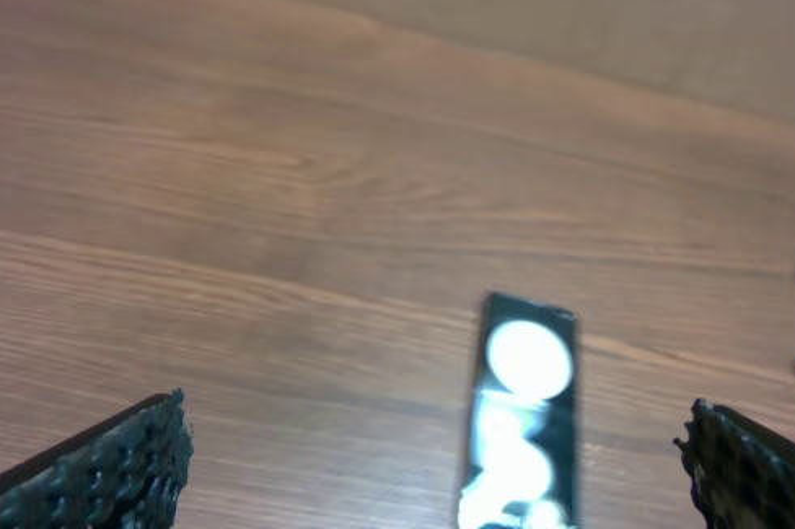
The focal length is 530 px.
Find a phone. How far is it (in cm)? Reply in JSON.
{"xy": [518, 494], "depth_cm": 30.4}
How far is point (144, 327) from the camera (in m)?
0.319
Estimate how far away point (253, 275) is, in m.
0.359
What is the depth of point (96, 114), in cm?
41.8
